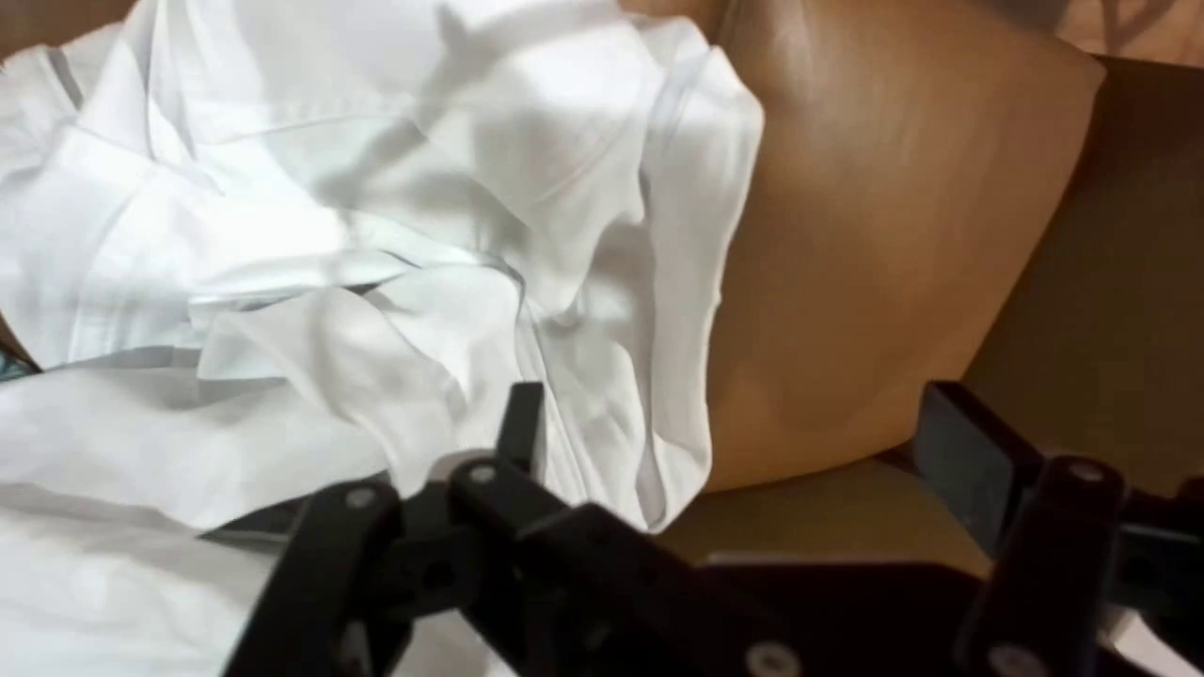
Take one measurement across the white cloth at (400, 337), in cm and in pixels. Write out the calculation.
Actual span ~ 24.9 cm
Edge pixels: (18, 337), (707, 337)
Apparent span = 707 - 18 = 689 px
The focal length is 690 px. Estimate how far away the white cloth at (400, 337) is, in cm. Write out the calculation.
Depth = focal length * actual span / apparent span = 690 * 24.9 / 689 = 24.9 cm
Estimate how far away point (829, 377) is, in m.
0.650
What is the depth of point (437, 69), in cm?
21.5
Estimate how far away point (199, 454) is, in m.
0.215
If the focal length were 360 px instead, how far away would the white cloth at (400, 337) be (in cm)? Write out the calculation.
Depth = focal length * actual span / apparent span = 360 * 24.9 / 689 = 13.0 cm
